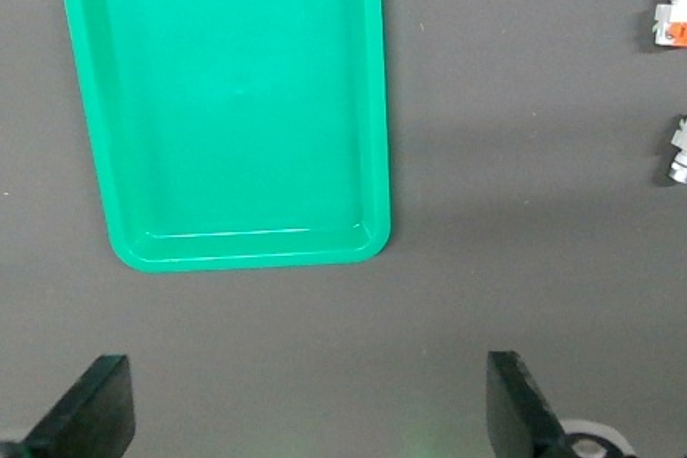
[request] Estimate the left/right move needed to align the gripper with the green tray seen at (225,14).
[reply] 0.100 m left
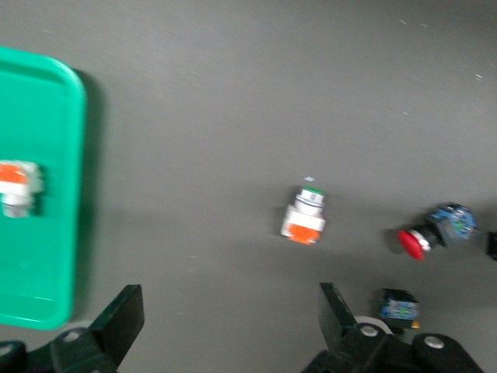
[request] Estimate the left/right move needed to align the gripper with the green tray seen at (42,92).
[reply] 0.228 m left
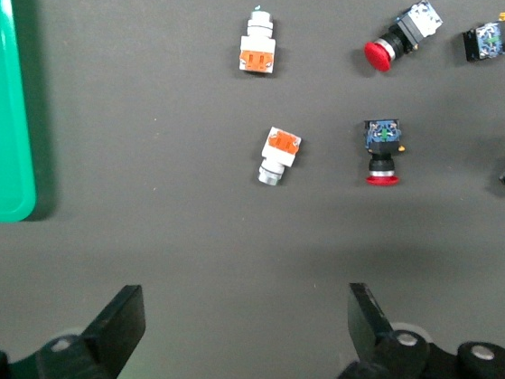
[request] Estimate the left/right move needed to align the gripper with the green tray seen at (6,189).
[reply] 0.322 m left
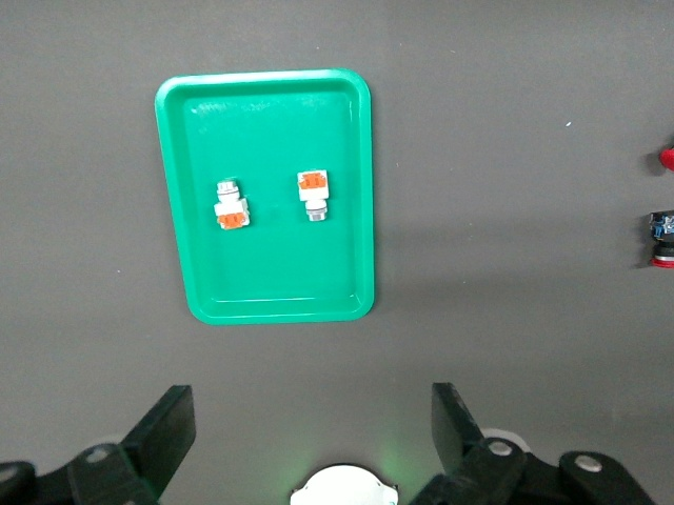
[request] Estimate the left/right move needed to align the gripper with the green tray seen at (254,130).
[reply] 0.102 m left
